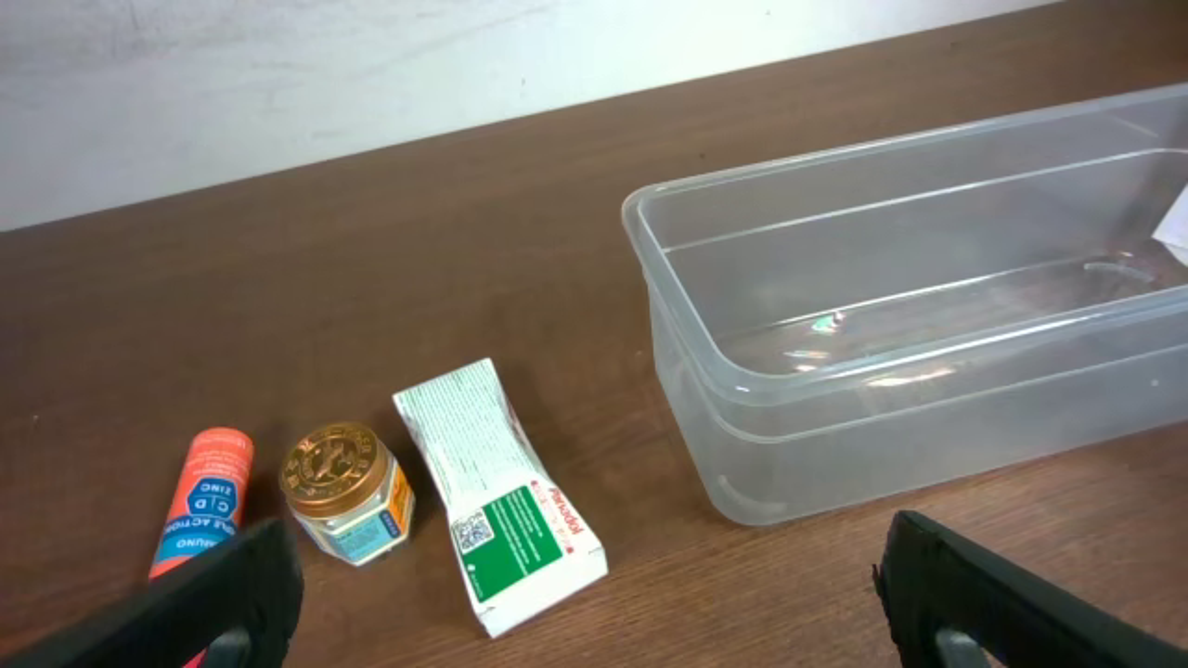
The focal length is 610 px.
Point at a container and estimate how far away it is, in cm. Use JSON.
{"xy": [917, 290], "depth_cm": 34.7}
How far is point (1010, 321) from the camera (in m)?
0.33
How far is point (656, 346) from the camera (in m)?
0.31
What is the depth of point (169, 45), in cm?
46.9
